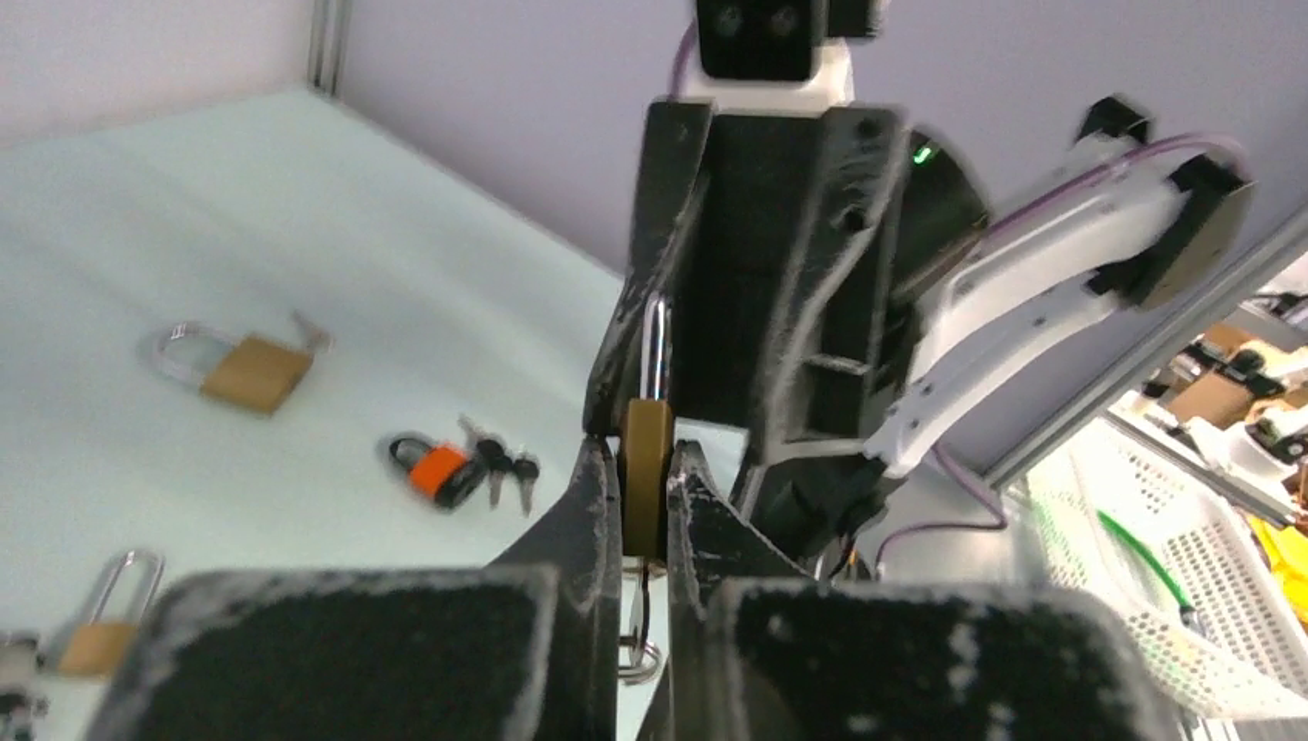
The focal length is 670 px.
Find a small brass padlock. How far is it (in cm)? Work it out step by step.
Pixel: (102, 636)
Opposite edges: (81, 676), (149, 551)
Size in the image = √((149 − 81)² + (676 − 551)²) = 142 px
True size ≈ 7.3 cm
Depth = focal length × true size / size in the image = 670 × 7.3 / 142 = 34.4 cm
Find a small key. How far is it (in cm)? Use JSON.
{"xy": [525, 463], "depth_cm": 55.1}
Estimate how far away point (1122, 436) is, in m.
0.896
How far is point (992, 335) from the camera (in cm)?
48.1
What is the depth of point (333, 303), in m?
0.597
